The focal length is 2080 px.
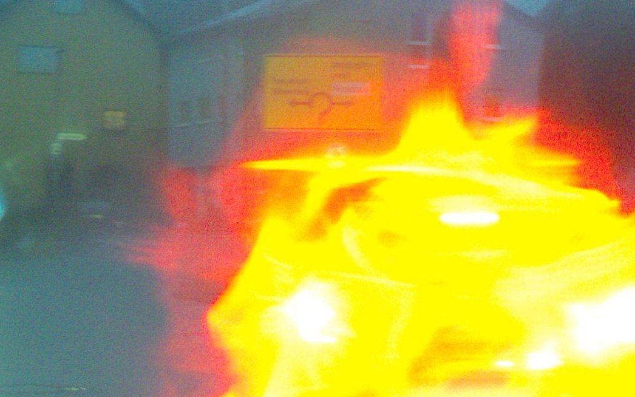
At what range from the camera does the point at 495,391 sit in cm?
832

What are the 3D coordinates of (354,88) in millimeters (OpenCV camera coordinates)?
(579, -1689, 32124)

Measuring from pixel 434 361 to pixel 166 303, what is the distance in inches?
944

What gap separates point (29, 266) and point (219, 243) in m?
6.53

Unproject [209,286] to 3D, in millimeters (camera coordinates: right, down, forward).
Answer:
(-1677, 1352, 32120)

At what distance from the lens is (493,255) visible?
848cm

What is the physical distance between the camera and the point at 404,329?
27.7ft

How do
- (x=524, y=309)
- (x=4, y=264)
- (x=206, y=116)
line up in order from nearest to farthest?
(x=524, y=309) < (x=206, y=116) < (x=4, y=264)

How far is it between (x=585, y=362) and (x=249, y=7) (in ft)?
79.2

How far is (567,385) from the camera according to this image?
8279mm

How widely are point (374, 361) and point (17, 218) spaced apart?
97.1 ft

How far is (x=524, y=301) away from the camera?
8.34 m

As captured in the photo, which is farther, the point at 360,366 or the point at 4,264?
the point at 4,264

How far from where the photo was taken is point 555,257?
8.40m

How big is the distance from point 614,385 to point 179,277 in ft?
79.2

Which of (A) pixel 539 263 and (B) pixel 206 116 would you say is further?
(B) pixel 206 116

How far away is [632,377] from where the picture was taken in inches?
325

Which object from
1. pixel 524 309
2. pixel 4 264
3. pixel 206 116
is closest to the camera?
pixel 524 309

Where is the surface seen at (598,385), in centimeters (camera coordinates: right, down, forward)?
(111, 73, 823)

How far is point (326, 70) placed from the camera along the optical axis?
32146mm

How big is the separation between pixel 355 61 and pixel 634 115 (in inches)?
743

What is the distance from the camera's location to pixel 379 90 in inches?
1263

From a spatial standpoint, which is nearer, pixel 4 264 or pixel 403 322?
pixel 403 322
